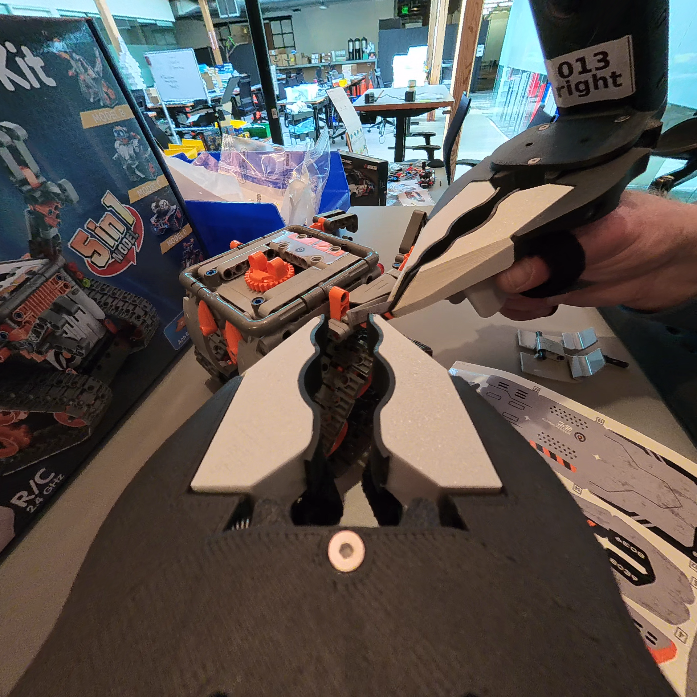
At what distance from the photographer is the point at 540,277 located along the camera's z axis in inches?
6.07

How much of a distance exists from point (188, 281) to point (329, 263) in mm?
82

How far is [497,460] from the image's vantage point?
0.07m

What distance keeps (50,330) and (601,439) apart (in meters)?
0.36

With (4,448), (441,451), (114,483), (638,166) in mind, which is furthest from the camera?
(114,483)

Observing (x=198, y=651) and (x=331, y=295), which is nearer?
(x=198, y=651)

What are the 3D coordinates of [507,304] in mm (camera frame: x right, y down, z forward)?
(111, -31, 204)

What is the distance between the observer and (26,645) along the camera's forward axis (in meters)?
0.15

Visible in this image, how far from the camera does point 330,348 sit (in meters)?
0.17

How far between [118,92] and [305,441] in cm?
30.0

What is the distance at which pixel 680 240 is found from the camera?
16.4 centimetres

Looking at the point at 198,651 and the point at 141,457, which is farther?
the point at 141,457

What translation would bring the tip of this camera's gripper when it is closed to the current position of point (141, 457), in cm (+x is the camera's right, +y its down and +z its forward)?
(-15.3, 9.6, 6.5)

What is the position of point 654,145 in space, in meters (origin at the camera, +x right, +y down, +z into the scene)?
(0.152, -0.101, 0.145)

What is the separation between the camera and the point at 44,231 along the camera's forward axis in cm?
17.8

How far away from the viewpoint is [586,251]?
15.7 cm

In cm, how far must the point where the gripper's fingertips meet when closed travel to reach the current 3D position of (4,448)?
21.3

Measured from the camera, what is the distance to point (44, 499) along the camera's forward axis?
19.0cm

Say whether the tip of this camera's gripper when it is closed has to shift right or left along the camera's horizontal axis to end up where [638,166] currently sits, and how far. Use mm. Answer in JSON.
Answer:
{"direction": "right", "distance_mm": 133}

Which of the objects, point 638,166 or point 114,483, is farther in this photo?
point 114,483

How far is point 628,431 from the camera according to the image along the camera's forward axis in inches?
7.62

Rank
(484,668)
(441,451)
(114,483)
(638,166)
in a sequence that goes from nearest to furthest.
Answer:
1. (484,668)
2. (441,451)
3. (638,166)
4. (114,483)

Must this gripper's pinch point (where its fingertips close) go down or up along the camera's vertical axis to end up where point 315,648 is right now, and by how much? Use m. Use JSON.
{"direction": "down", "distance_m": 0.056}

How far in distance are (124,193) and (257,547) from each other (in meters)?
0.28

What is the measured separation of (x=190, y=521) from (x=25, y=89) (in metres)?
0.26

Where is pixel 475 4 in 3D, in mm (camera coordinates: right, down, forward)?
(1126, -3051, 2594)

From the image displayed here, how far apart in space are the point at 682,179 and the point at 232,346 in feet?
2.10
